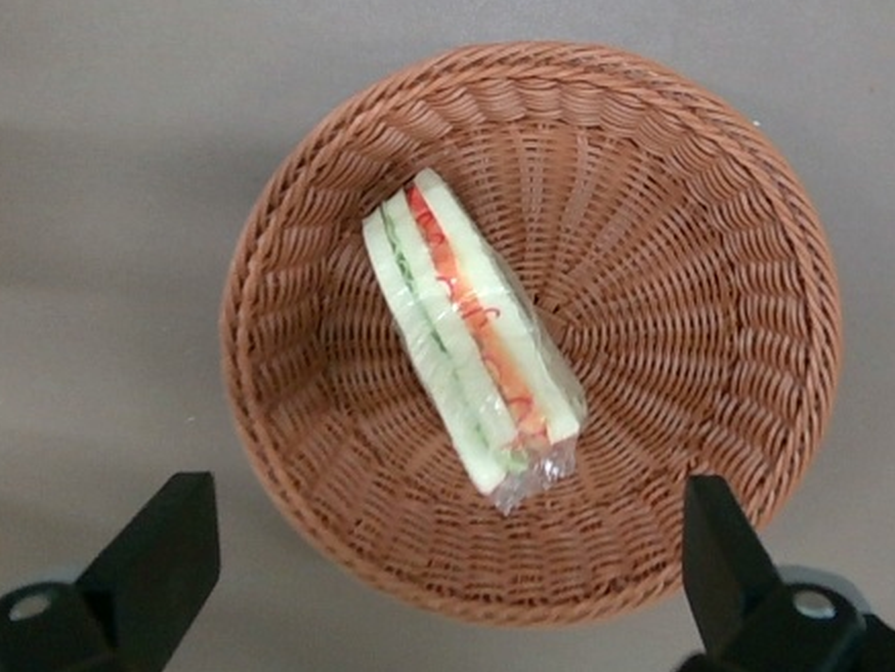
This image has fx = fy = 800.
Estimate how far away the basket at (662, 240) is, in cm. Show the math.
Actual size ≈ 28.9 cm
Opposite edges: (222, 333), (838, 333)
Size in pixels = 838 - 222 = 616 px
Distance from the camera = focal length * actual size / size in pixels = 800 * 28.9 / 616 = 37.5 cm
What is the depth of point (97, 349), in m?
0.426
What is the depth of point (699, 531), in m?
0.133
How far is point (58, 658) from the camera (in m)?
0.093
